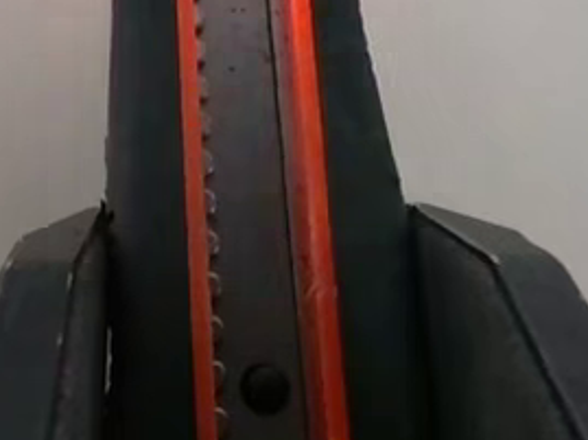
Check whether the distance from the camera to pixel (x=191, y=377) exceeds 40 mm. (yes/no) yes
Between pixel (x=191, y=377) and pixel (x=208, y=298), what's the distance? It's about 0.8 cm.
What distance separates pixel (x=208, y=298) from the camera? Depth: 8.6 cm.
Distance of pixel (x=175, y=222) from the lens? Maybe 8.8 cm.
